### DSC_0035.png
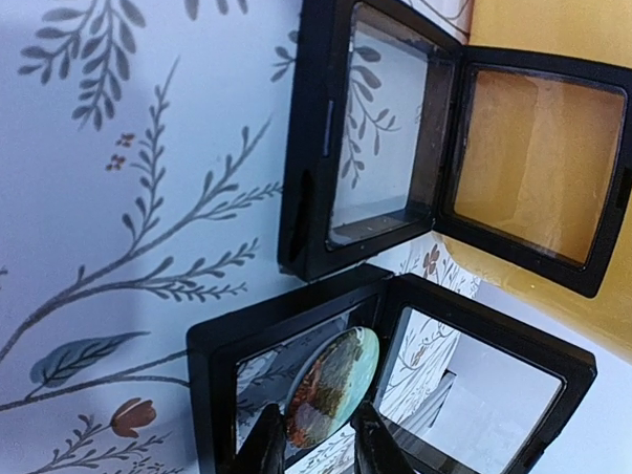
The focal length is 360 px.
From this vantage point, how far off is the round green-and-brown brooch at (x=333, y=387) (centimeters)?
Roughly 9.8 cm.
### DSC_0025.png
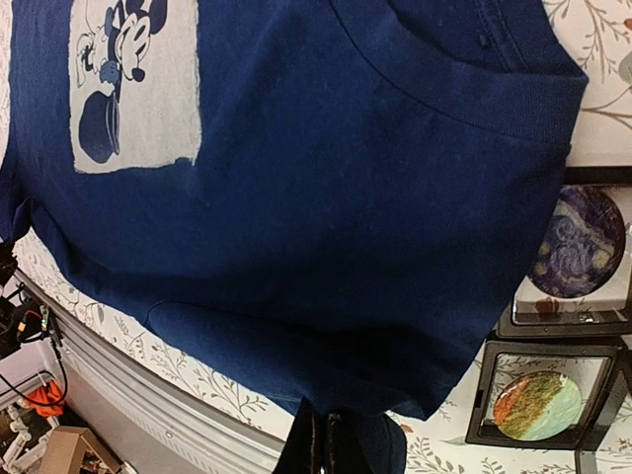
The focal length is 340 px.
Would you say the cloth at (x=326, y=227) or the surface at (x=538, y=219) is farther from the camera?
The cloth at (x=326, y=227).
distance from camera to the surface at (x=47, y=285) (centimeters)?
Roughly 40.4 cm.
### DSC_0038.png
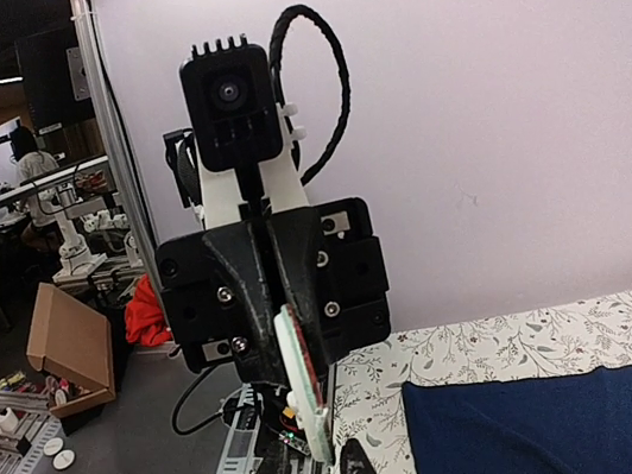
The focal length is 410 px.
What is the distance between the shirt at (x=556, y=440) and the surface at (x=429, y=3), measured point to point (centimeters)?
Roughly 63.4 cm.
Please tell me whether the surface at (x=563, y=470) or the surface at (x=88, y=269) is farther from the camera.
The surface at (x=88, y=269).
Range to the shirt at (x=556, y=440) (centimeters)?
Roughly 40.1 cm.
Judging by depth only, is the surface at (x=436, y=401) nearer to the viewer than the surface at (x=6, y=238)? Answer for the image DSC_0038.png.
Yes.
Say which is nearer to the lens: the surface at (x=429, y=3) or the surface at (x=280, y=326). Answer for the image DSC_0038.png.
The surface at (x=280, y=326).
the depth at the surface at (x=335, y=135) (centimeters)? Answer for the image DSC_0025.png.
Roughly 13.8 cm.
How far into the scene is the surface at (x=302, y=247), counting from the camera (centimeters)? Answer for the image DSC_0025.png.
Roughly 16.4 cm.
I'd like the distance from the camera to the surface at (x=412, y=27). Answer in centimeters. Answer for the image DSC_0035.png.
Roughly 8.0 cm.
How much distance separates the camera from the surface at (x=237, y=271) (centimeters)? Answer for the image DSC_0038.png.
Roughly 13.0 cm.
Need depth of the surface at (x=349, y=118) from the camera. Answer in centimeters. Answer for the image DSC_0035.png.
Roughly 8.8 cm.
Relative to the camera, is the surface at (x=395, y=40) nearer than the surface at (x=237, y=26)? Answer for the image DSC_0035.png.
No.
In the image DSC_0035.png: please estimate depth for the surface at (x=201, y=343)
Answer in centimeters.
Roughly 6.8 cm.
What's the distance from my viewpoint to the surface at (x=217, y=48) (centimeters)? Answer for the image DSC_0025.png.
Roughly 15.3 cm.
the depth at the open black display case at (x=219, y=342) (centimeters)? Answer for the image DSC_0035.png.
Roughly 6.9 cm.
